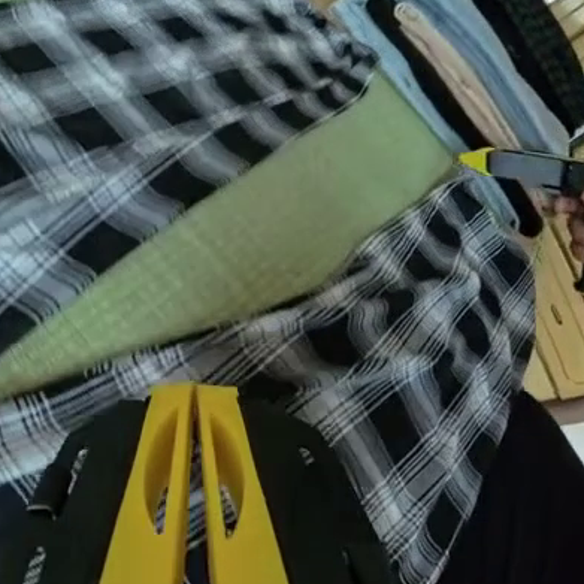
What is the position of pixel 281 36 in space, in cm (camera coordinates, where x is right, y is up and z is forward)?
(0.1, 24.8, 38.3)

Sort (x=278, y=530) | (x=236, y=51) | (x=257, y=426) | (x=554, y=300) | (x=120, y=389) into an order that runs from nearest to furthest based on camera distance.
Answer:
(x=278, y=530) → (x=257, y=426) → (x=120, y=389) → (x=236, y=51) → (x=554, y=300)

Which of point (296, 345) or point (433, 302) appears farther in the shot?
point (433, 302)

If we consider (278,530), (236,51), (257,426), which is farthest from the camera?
(236,51)

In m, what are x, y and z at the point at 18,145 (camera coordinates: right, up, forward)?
(-0.134, 0.085, 0.186)

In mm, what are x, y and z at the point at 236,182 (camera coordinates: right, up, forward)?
(-32, 68, 262)

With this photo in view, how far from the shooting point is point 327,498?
81 mm

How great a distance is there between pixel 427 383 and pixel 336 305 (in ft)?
0.28

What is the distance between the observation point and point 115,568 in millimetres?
56

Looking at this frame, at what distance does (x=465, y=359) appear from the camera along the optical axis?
31.9 cm

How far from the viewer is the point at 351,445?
22.1 centimetres

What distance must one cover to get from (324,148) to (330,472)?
0.29 meters

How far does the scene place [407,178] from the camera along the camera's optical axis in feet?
1.29

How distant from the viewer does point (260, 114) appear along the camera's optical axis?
1.004 ft

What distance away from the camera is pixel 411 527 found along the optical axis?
0.22m

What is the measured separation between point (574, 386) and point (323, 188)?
63.18 inches

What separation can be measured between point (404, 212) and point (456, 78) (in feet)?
0.75

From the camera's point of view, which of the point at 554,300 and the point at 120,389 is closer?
the point at 120,389

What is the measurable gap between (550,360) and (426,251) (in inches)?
56.15

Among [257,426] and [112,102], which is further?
[112,102]

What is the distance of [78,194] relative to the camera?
19.2 centimetres

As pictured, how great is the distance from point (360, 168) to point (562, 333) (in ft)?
4.59

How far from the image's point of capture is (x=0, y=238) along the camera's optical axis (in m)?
0.16
